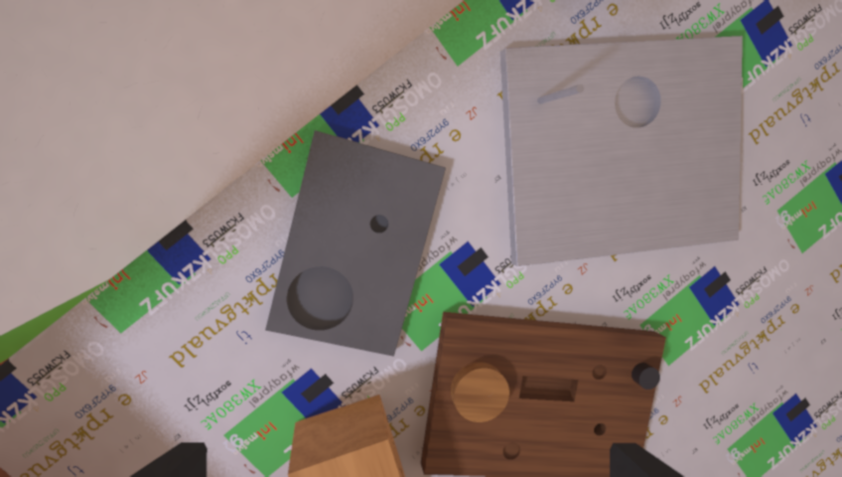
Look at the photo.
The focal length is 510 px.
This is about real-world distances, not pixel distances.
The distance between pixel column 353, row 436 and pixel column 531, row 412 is 14.2 centimetres.
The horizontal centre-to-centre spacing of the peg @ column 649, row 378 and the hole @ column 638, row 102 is 21.1 centimetres.
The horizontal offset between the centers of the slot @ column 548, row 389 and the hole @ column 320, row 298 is 18.9 centimetres.
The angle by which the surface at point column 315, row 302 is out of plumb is 90 deg.
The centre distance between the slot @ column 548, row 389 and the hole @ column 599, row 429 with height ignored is 5.8 centimetres.
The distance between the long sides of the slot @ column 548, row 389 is 1.8 centimetres.
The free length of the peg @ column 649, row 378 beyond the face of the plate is 1.1 centimetres.
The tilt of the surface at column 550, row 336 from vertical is 90 deg.
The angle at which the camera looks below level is 77 deg.
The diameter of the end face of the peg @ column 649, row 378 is 1.8 centimetres.
